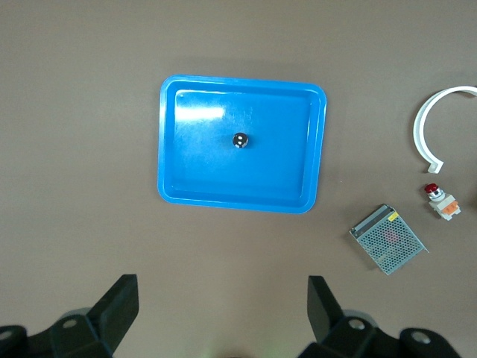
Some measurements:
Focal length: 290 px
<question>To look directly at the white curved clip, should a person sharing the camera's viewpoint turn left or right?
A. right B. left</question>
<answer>A</answer>
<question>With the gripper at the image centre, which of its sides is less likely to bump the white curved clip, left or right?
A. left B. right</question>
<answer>A</answer>
